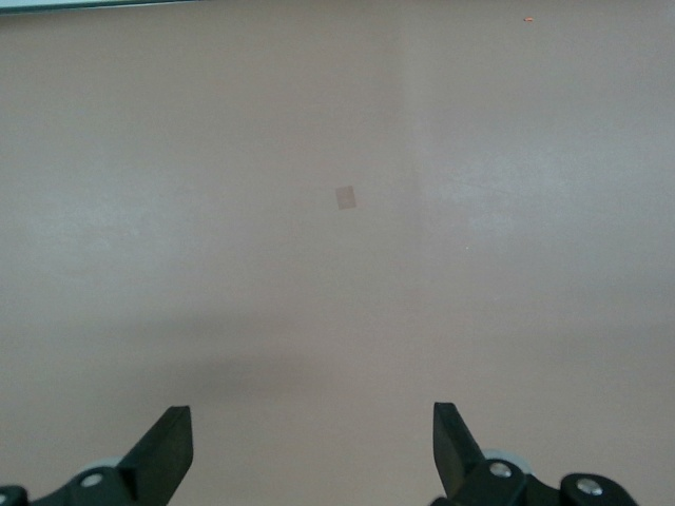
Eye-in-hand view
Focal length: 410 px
### Please tell me the depth of the spot at pixel (466, 90) as seen from the camera.
(A) 22 inches
(B) 31 inches
A

### In this picture, how far from the camera is the spot at pixel (625, 415)?
(A) 22 inches
(B) 46 inches
(C) 10 inches
A

### Quick one: depth of the spot at pixel (231, 472)?
(A) 22 inches
(B) 11 inches
A

### What's the distance to the spot at pixel (263, 363) from the camera position?
(A) 22 inches
(B) 42 inches
A

### Does the spot at pixel (151, 178) fall at a range of less than 10 inches from the camera?
(A) Yes
(B) No
B

